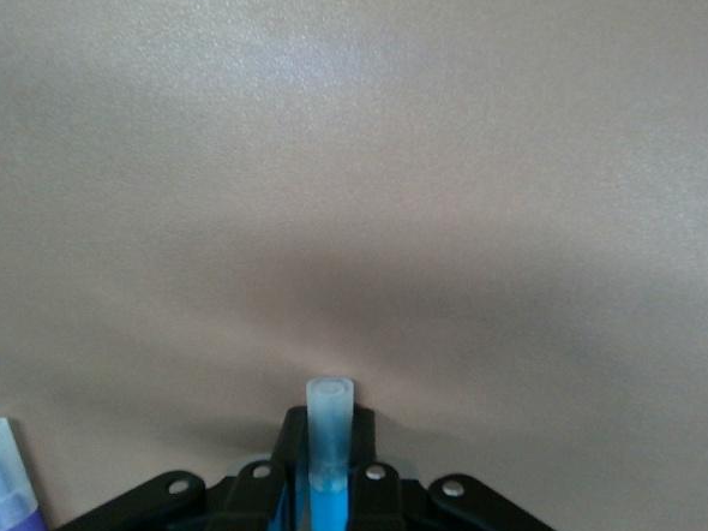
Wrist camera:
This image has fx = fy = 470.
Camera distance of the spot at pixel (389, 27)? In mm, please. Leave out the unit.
133
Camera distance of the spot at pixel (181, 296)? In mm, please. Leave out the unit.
152
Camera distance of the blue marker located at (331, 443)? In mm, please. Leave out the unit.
146
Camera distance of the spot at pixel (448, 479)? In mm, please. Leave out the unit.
111
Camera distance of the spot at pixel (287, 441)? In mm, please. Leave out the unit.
136
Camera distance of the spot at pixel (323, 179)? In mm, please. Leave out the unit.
142
